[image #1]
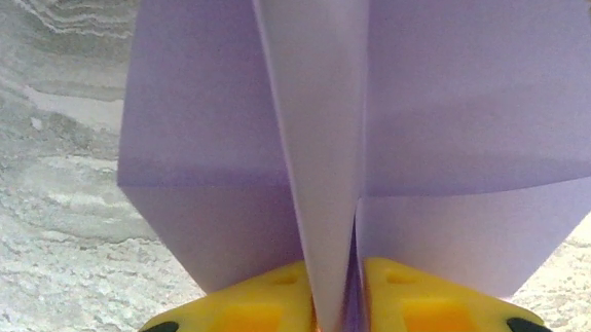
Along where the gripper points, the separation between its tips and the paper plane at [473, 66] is 2.4 cm.
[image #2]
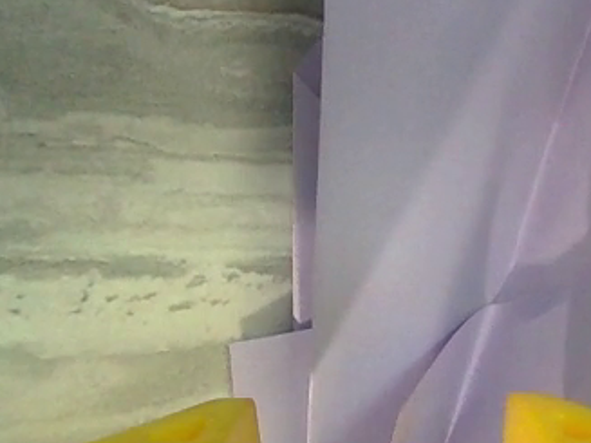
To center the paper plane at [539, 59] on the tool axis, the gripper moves 2.9 cm to the right and 3.4 cm up.
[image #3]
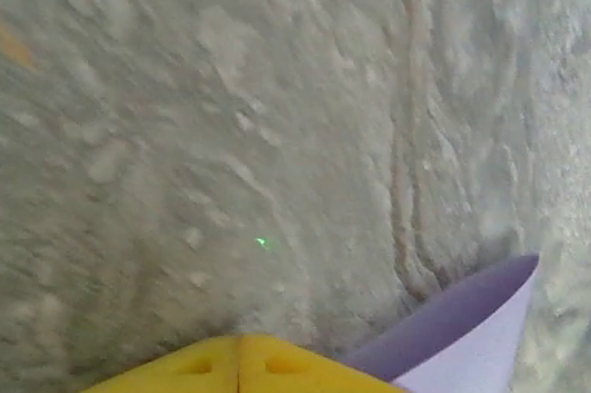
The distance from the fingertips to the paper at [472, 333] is 6.5 cm.
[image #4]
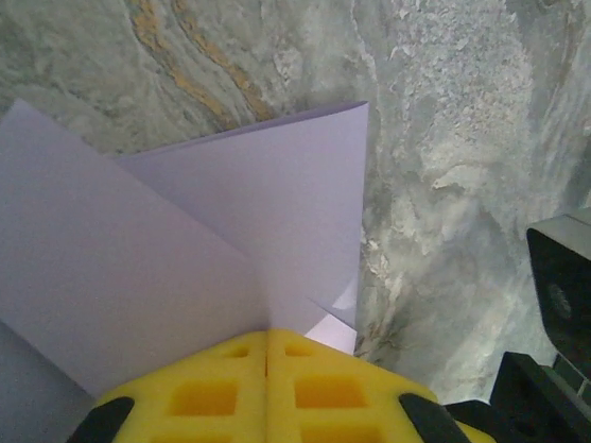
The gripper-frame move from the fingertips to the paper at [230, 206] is 0.6 cm to the left, 3.8 cm up and 0.3 cm back.
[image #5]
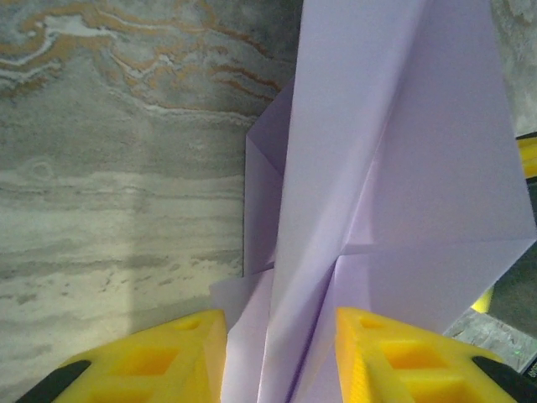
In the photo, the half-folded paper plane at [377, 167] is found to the right of the gripper.
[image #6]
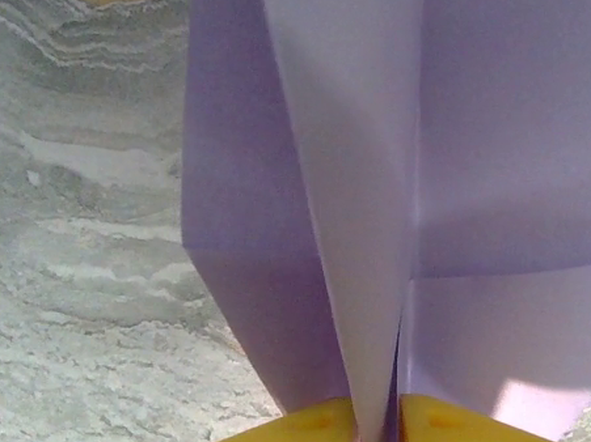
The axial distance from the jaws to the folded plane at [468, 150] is 2.4 cm.
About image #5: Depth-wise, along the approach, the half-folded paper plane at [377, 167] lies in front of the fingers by 2.4 cm.
